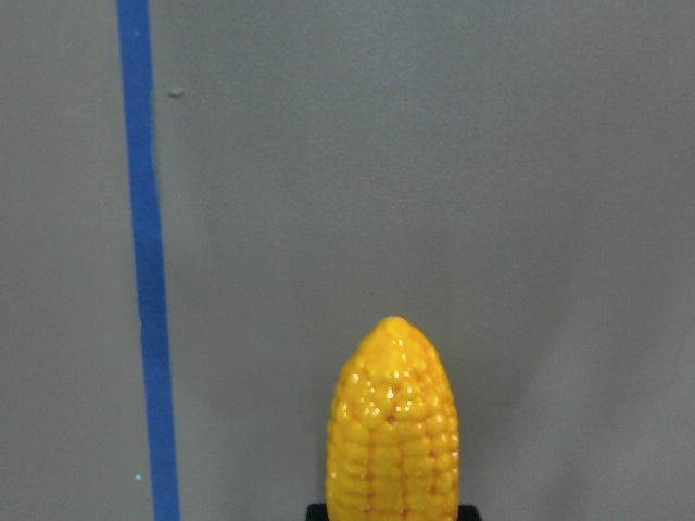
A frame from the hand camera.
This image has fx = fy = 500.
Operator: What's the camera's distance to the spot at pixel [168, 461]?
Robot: 18.3 centimetres
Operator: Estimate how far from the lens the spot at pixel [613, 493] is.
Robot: 17.5 centimetres
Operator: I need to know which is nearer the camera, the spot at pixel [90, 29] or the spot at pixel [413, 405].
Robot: the spot at pixel [413, 405]
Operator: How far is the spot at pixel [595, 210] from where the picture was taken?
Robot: 15.9 centimetres
